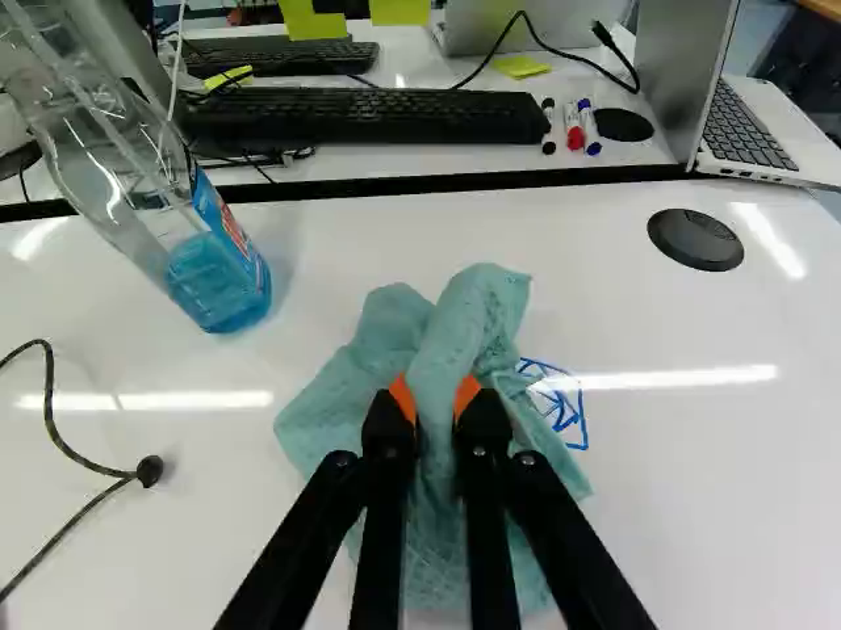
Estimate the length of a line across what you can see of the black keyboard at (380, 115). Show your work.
Actual size: about 43.3 cm
Edges: (183, 123), (540, 110)
Size in the image = sqrt((540 - 183)^2 + (123 - 110)^2) = 357 px
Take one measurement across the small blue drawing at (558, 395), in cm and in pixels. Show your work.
Actual size: about 6.6 cm
Edges: (538, 361), (588, 447)
Size in the image = sqrt((588 - 538)^2 + (447 - 361)^2) = 99 px
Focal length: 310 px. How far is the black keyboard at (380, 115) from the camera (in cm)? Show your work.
Distance from the camera = focal length * actual size / size in the image = 310 * 43.3 / 357 = 37.6 cm
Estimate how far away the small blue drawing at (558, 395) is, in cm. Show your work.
Distance from the camera = focal length * actual size / size in the image = 310 * 6.6 / 99 = 20.7 cm
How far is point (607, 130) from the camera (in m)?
0.409
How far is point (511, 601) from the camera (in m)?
0.080
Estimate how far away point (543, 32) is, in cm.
52.8
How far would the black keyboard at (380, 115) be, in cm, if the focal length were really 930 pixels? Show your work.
Distance from the camera = focal length * actual size / size in the image = 930 * 43.3 / 357 = 112.8 cm
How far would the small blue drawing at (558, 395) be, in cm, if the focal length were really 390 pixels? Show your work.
Distance from the camera = focal length * actual size / size in the image = 390 * 6.6 / 99 = 26.0 cm
